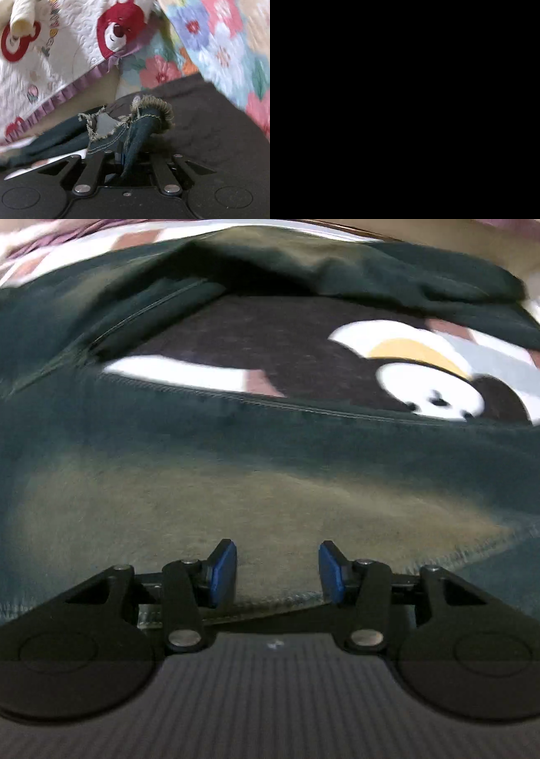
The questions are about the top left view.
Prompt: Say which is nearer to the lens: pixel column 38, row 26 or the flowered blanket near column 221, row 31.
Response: The flowered blanket near column 221, row 31.

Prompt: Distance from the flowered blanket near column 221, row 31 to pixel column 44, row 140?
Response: 25.0 inches.

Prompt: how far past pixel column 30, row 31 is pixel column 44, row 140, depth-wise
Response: 4.3 inches.

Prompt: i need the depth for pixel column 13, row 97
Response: 20.3 inches.

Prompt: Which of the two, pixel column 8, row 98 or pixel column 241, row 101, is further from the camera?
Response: Pixel column 8, row 98.

